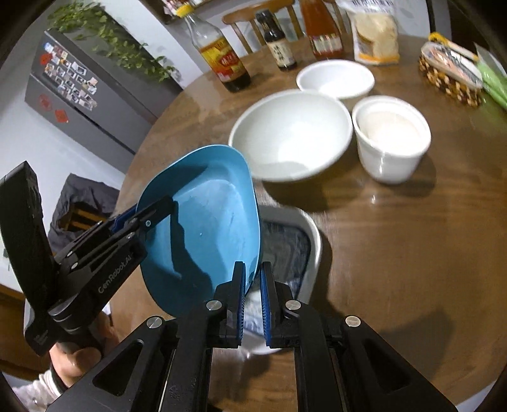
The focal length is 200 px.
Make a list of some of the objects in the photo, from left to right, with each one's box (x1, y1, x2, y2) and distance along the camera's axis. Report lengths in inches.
1. large white bowl: [228, 90, 353, 182], 9.3 in
2. small white bowl: [296, 60, 375, 111], 8.9 in
3. small white bowl: [352, 96, 431, 184], 6.8 in

